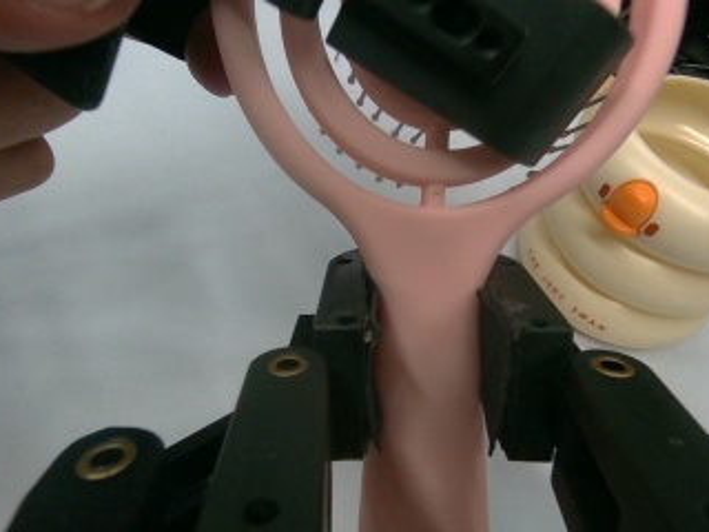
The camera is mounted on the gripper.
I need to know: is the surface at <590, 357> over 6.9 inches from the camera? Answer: Nope.
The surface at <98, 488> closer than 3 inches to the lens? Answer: Yep.
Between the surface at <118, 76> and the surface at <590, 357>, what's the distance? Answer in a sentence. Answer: From the surface at <118, 76> to the surface at <590, 357> it is 13.4 inches.
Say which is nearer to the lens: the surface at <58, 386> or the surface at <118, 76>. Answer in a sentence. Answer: Of the surface at <118, 76> and the surface at <58, 386>, the one nearer the lens is the surface at <58, 386>.
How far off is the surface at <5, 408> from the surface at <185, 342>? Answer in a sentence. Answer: The vector from the surface at <185, 342> to the surface at <5, 408> has a length of 2.8 inches.
